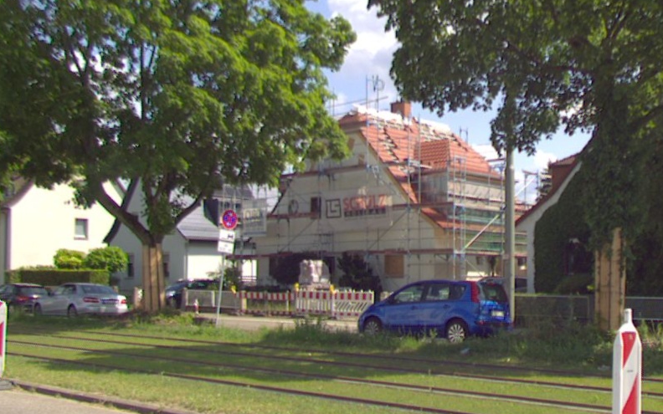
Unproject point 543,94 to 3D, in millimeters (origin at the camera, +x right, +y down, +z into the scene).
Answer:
(4815, -2477, 18683)

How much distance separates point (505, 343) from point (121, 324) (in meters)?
14.8

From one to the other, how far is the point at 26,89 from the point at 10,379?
15360mm

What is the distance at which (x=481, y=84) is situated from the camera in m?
19.5

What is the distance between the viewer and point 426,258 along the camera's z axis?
122 feet

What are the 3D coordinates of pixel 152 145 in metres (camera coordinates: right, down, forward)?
(-5.05, -1.70, 24.65)

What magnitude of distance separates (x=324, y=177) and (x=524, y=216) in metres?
9.92

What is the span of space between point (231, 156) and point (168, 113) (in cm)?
640

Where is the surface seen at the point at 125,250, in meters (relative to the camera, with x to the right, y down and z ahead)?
(-13.25, 2.80, 55.90)

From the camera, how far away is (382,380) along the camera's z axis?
41.7 ft

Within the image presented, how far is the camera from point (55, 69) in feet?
86.0

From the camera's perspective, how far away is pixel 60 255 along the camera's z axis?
5293cm

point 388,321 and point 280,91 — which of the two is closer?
point 388,321

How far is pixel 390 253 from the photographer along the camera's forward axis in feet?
127

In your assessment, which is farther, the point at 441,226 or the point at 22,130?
the point at 441,226

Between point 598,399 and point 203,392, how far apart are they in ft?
16.9

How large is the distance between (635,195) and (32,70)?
17674 millimetres

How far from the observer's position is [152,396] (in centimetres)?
1013

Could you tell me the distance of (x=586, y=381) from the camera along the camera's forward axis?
39.8 ft

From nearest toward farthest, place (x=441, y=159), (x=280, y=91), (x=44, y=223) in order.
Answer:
(x=280, y=91) → (x=441, y=159) → (x=44, y=223)

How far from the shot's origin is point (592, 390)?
11.1 metres

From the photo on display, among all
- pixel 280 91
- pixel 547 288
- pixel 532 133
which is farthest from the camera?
pixel 547 288

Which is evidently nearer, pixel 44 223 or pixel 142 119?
pixel 142 119
